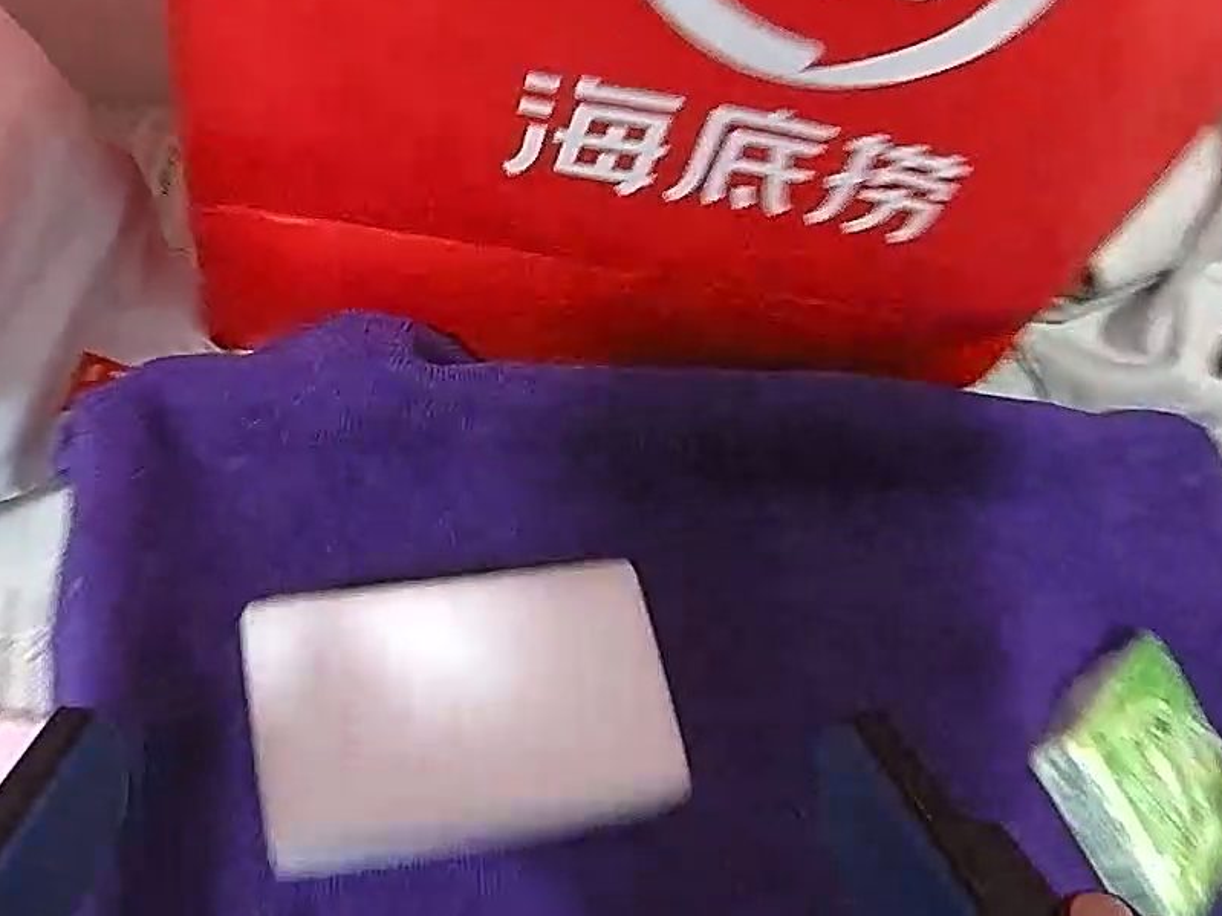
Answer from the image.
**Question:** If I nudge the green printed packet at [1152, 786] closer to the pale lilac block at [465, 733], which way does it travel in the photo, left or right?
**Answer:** left

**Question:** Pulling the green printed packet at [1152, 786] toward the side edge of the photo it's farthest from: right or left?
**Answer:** left

